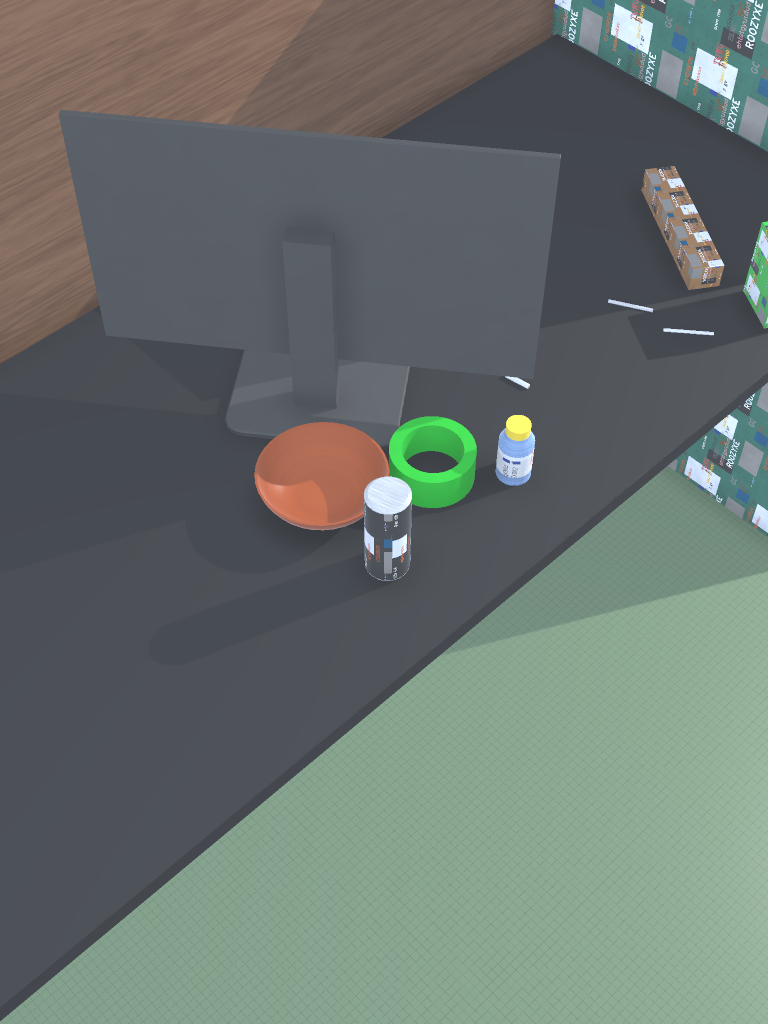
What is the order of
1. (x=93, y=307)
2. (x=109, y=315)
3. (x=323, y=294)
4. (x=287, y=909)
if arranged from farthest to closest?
(x=287, y=909) → (x=93, y=307) → (x=109, y=315) → (x=323, y=294)

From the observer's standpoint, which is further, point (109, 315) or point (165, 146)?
point (109, 315)

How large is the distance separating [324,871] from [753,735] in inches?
29.94

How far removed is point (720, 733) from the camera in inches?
93.68

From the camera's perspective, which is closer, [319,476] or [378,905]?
[319,476]

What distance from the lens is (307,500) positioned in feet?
5.58

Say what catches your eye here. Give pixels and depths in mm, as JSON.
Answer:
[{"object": "monitor", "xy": [315, 258], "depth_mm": 1589}]

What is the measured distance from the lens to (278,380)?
1.81 meters

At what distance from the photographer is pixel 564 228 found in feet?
6.61

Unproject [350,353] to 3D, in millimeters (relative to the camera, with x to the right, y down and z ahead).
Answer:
(-42, -196, 1740)

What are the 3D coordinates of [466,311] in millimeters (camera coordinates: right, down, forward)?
(97, -237, 1657)

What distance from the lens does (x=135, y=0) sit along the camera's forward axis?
167.1 centimetres

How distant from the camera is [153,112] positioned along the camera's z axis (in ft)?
5.90

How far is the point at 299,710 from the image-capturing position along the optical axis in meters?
1.52

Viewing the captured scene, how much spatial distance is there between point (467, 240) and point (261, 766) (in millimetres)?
621

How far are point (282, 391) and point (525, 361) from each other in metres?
0.32

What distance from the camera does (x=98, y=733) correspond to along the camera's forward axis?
1507mm

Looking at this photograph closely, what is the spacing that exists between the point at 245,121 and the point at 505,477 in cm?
63.7
